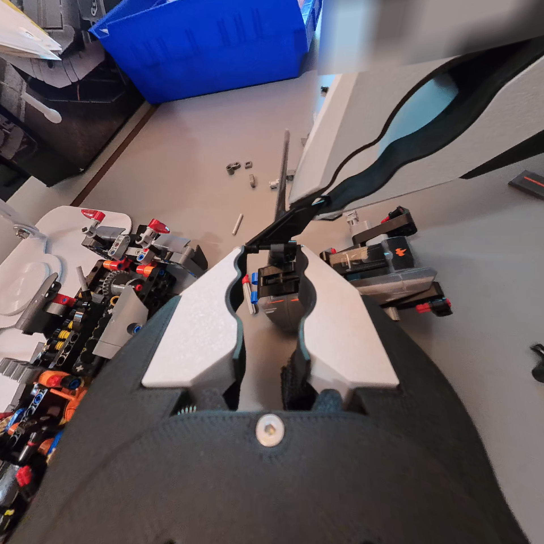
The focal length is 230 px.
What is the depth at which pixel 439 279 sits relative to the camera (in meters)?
0.157

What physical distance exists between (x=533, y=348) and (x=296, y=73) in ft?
1.266

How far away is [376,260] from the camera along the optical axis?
0.452ft

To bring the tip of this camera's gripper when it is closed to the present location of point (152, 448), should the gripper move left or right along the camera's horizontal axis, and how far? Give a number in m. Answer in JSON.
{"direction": "left", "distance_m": 0.025}

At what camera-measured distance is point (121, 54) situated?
332mm

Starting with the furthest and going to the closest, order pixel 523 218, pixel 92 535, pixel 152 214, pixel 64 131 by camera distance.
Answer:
pixel 64 131 > pixel 152 214 > pixel 523 218 > pixel 92 535

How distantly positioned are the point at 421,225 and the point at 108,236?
26.9 cm

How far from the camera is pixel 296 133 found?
26.8 cm

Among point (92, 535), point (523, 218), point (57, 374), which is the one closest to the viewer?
point (92, 535)

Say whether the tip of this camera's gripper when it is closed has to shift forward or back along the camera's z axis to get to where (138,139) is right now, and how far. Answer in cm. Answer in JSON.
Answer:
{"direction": "forward", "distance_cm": 20.3}

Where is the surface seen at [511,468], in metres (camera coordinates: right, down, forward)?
(0.115, 0.095, 0.110)

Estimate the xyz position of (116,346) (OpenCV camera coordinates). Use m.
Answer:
(-0.097, 0.046, 0.142)

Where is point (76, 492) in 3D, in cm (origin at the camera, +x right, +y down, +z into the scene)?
(-3.8, 4.2, 4.4)

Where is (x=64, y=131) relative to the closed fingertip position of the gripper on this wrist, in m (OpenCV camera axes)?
(-0.291, -0.181, 0.168)

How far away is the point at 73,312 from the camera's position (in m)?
0.177

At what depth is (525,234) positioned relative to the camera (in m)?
0.156

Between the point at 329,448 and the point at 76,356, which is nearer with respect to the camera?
the point at 329,448

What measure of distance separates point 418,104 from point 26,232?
1.280 feet

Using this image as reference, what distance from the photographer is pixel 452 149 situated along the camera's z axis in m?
0.082

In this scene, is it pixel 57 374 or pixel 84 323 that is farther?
pixel 84 323

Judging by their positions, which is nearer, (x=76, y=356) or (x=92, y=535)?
(x=92, y=535)

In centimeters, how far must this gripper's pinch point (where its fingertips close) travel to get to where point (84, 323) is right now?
14.8

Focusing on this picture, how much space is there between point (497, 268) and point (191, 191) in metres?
0.283

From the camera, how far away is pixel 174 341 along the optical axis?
7.4 cm

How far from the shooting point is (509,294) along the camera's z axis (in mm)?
143

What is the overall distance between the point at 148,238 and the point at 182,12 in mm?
304

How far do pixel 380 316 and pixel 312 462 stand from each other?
5.4 cm
